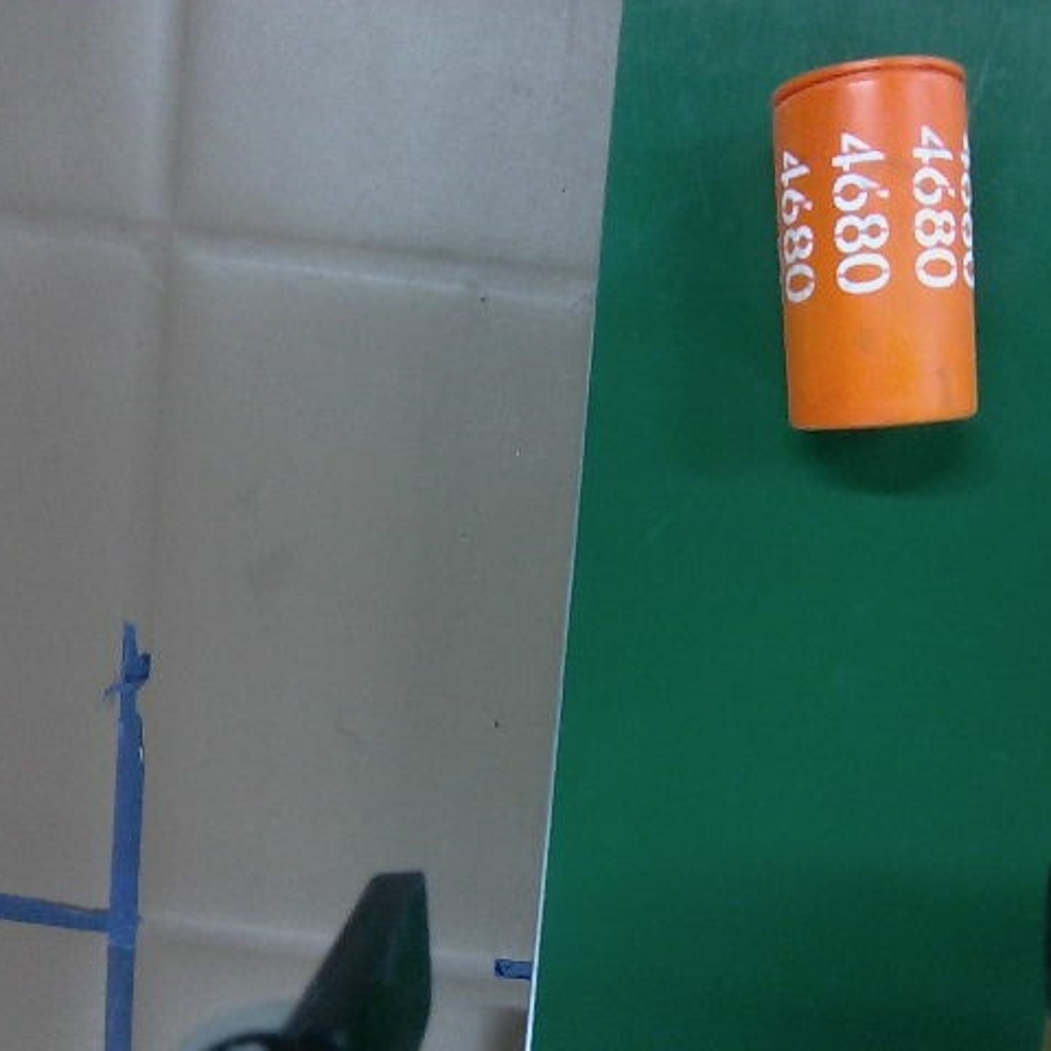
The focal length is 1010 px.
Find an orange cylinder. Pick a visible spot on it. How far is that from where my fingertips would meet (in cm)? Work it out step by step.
Where the fingertips would meet: at (734, 899), depth ≈ 16.0 cm
Orange cylinder: at (874, 187), depth ≈ 22.8 cm
Forward = object depth − fingertip depth = 22.8 − 16.0 = 6.8 cm
Right of the fingertips ≈ 3.6 cm
Down from the fingertips ≈ -13.5 cm
Straight-line distance = √(forward² + right² + down²) = √(6.8² + 3.6² + (-13.5)²) = 15.5 cm
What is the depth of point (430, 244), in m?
0.337
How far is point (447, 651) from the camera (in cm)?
35.4
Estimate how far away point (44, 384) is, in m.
0.347
